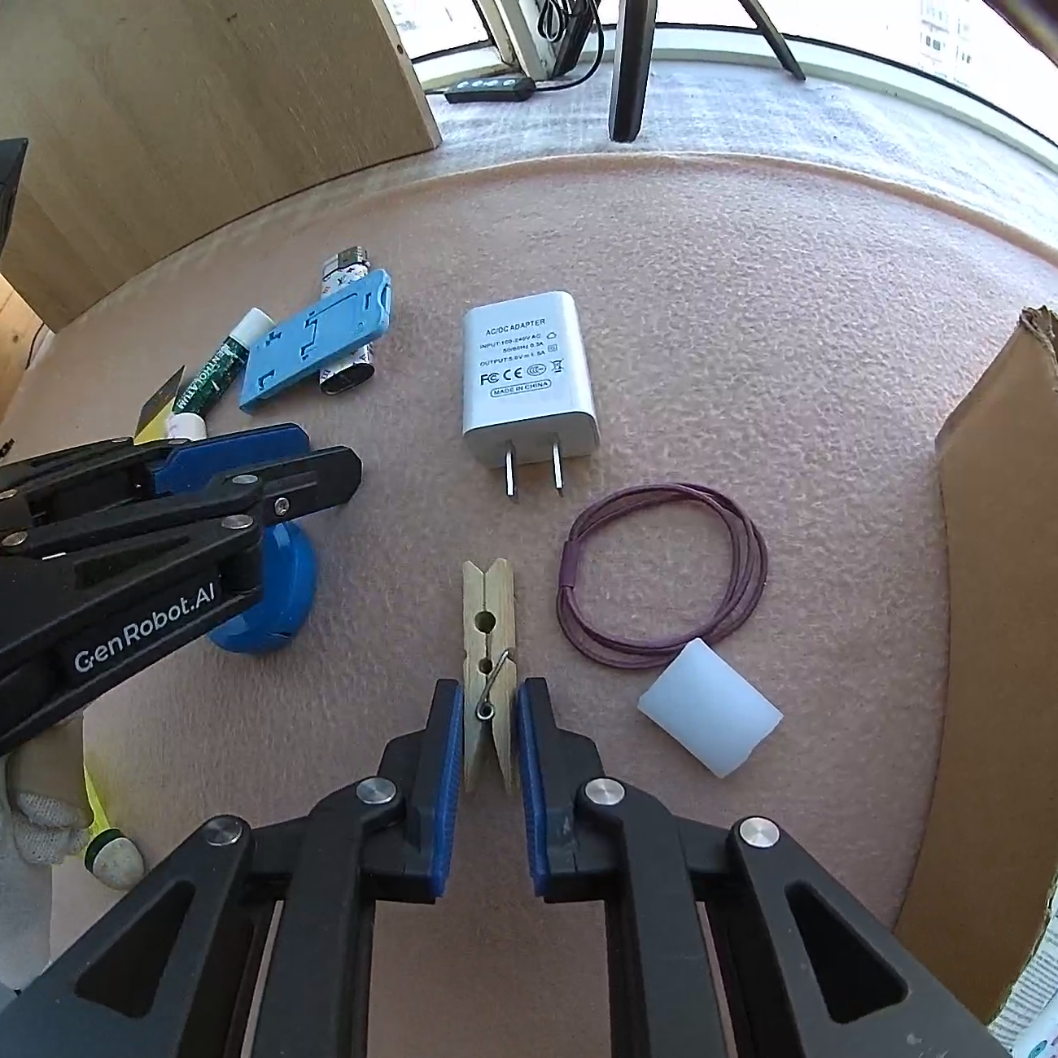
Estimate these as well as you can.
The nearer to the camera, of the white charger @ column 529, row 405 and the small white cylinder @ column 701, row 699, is the small white cylinder.
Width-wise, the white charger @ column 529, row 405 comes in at 1.3 inches.
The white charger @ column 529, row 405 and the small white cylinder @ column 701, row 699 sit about 3.3 inches from each other.
